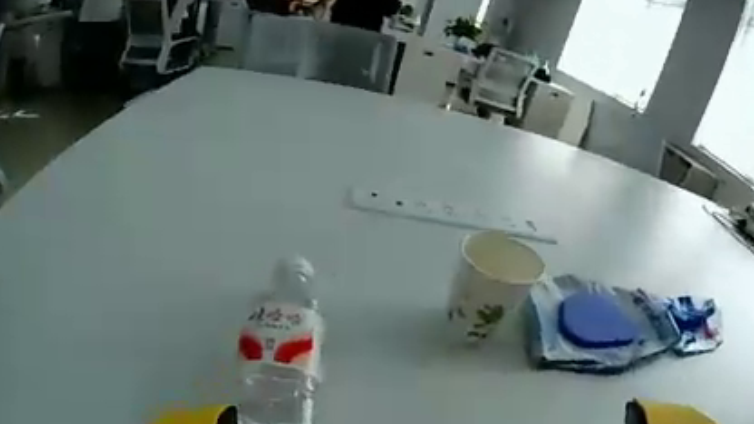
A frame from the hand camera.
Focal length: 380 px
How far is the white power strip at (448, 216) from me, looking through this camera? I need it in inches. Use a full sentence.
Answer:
The distance from the camera to the white power strip at (448, 216) is 19.4 inches.
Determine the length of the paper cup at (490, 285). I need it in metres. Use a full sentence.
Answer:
Measured end to end, the paper cup at (490, 285) is approximately 0.089 metres.
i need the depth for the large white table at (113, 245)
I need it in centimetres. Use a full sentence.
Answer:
In camera coordinates, the large white table at (113, 245) has a depth of 26.8 centimetres.
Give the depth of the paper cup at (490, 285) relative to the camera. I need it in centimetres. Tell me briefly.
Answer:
The depth of the paper cup at (490, 285) is 27.2 centimetres.
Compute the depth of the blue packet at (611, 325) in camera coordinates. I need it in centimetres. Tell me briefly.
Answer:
The depth of the blue packet at (611, 325) is 37.7 centimetres.
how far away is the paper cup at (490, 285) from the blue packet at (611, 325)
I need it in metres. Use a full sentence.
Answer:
Measured point to point, the blue packet at (611, 325) and the paper cup at (490, 285) are 0.195 metres apart.
